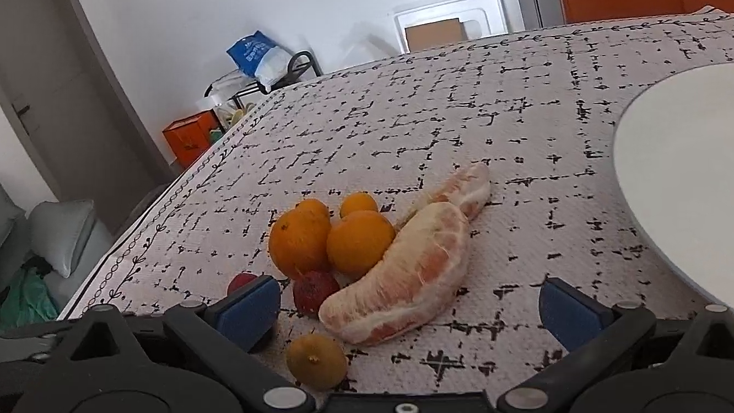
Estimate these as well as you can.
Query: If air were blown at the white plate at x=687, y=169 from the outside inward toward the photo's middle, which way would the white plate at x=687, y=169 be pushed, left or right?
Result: Left.
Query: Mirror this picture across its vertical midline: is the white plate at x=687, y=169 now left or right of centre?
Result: Left.
